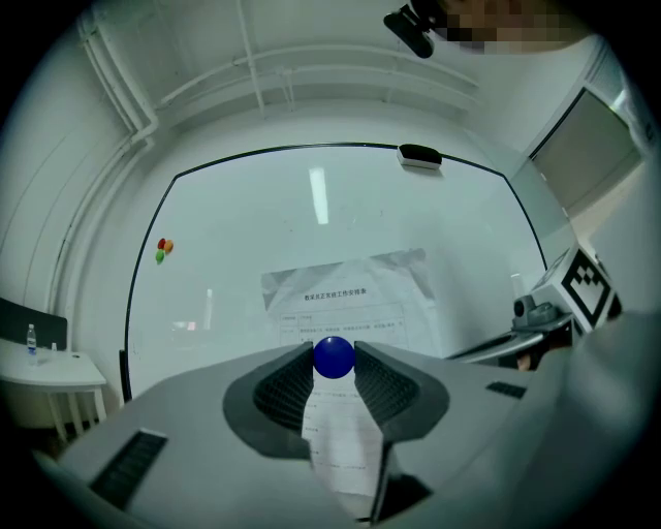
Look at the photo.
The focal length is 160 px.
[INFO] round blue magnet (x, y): <334, 358>
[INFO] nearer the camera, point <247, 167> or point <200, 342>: point <200, 342>
